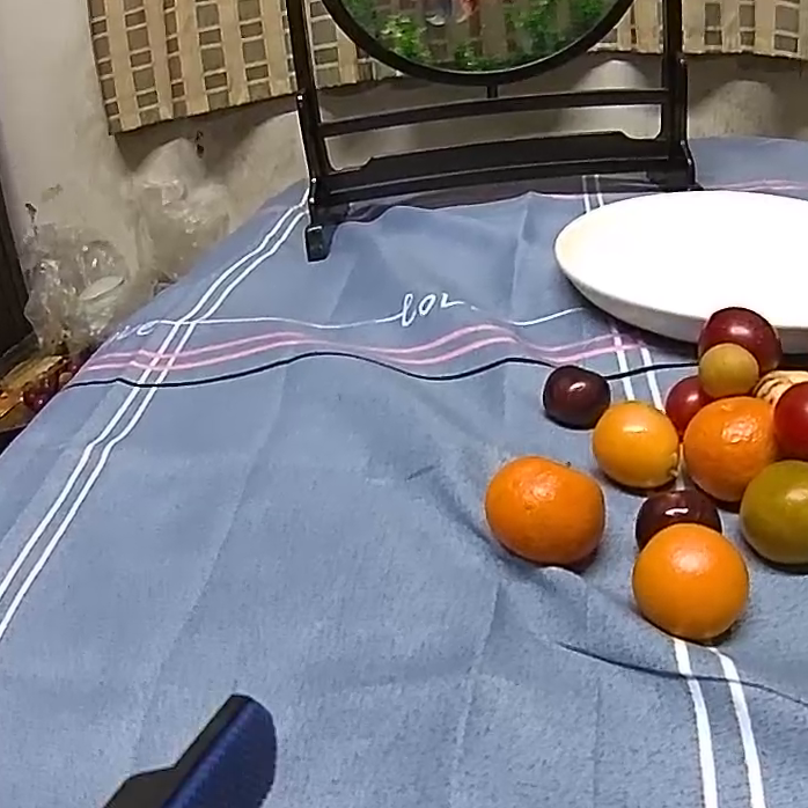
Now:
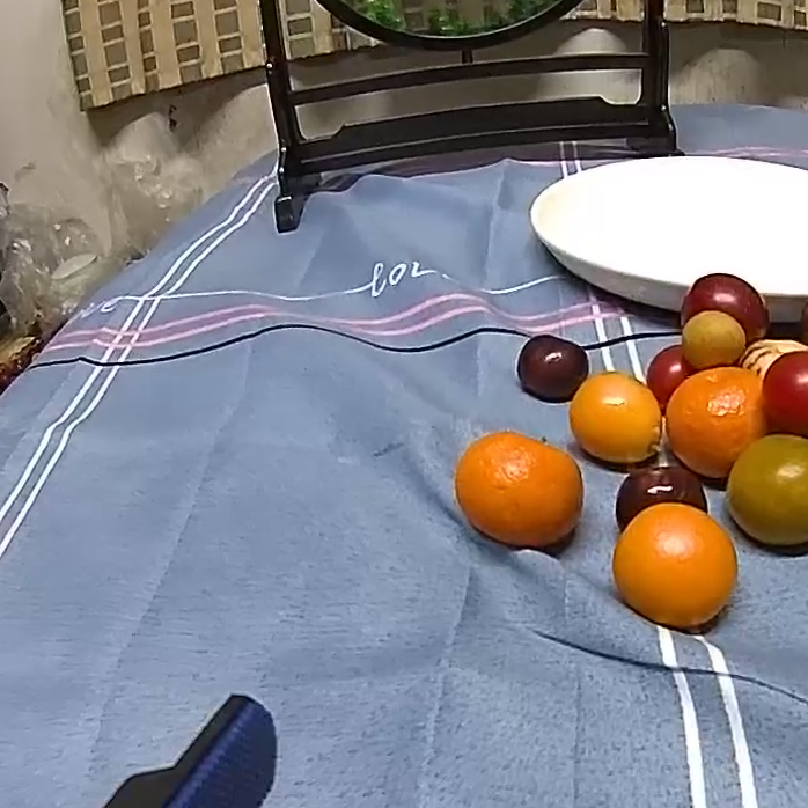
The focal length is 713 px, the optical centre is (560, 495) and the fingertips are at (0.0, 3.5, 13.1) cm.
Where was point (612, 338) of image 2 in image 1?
[633, 368]
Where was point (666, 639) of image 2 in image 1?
[681, 650]
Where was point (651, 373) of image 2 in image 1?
[669, 402]
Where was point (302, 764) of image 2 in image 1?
[337, 765]
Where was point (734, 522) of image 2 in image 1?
[746, 542]
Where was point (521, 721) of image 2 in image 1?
[545, 726]
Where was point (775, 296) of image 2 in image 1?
[787, 329]
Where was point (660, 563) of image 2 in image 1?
[676, 579]
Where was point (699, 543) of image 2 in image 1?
[713, 561]
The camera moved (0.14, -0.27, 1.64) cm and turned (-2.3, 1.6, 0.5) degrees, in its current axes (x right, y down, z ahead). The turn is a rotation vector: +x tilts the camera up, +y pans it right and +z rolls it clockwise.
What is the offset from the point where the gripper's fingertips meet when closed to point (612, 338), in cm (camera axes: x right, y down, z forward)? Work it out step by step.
Same point in image 1: (633, 368)
Lens distortion: small
Without the rotation = (633, 368) rotated by (2.3, -1.6, -0.5) degrees = (612, 338)
Disparity in x = 612 − 612 = 0 px, too small to triangulate
Estimated depth ≈ 35.7 cm
Right of the camera ≈ 2.7 cm
Down from the camera ≈ -8.0 cm
Offset = (right, down, depth) − fingertips = (2.7, -8.0, 35.7) − (0.0, 3.5, 13.1) = (2.7, -11.5, 22.6) cm
Between the fingers? no
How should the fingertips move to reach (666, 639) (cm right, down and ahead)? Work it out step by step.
Same point in image 1: (681, 650)
Lens distortion: small
Without the rotation = (681, 650) rotated by (2.3, -1.6, -0.5) degrees = (661, 619)
Disparity in y = 619 − 639 = -20 px
Pixels from centre = 619 − 495 = 124 px
Depth = (focal length × move down − pixels from centre × move ahead) ÷ disparity = (713 × (-0.27) − 124 × 1.64) ÷ (-20) = (-192.51 − 203.36) ÷ (-20) = -395.87 ÷ (-20) = 19.8 cm
Right of the camera = (x − centre x) × depth ÷ focal length = (666 − 560) × 19.8 ÷ 713 = 2.9 cm
Down from the camera = (y − centre y) × depth ÷ focal length = (639 − 495) × 19.8 ÷ 713 = 4.0 cm
Offset = (right, down, depth) − fingertips = (2.9, 4.0, 19.8) − (0.0, 3.5, 13.1) = (2.9, 0.5, 6.7) cm
Between the fingers? no
